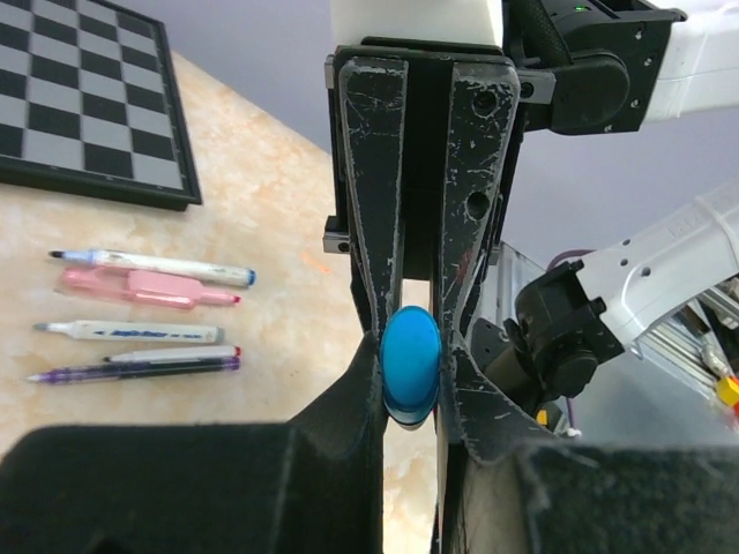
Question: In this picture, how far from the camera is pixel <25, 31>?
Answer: 18.6 inches

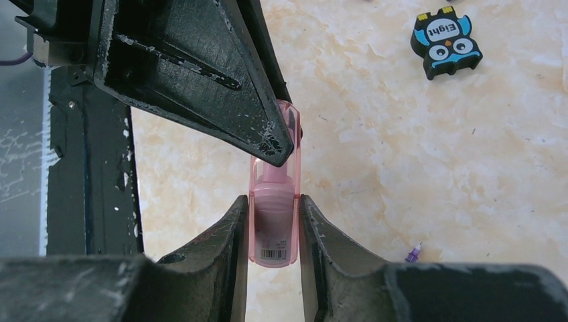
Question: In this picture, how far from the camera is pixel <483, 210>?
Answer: 10.0 inches

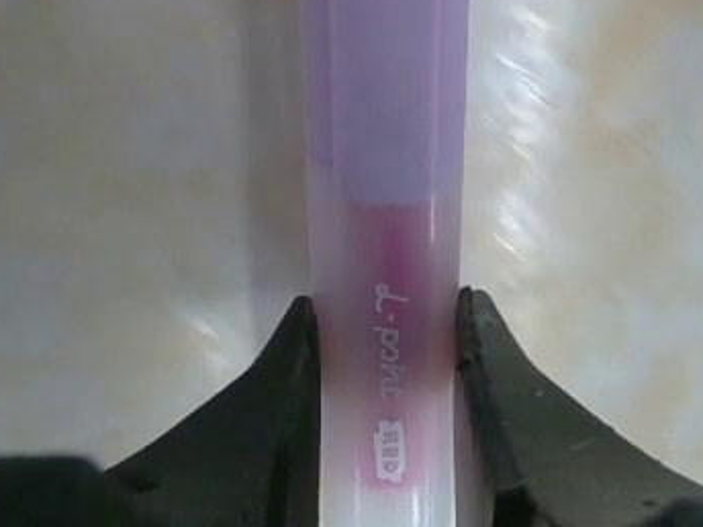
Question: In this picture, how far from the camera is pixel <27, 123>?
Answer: 5.4 inches

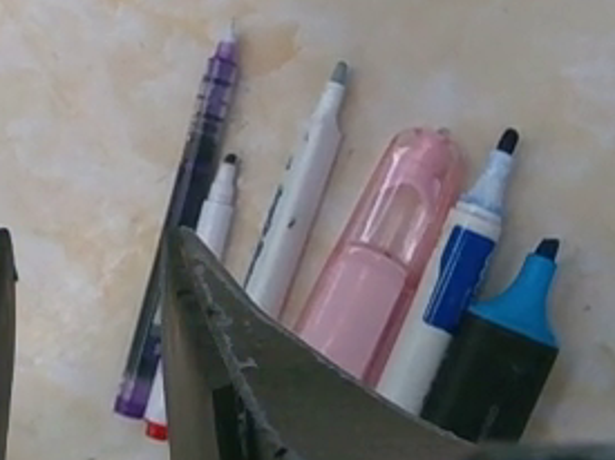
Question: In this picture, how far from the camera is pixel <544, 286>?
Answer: 10.8 inches

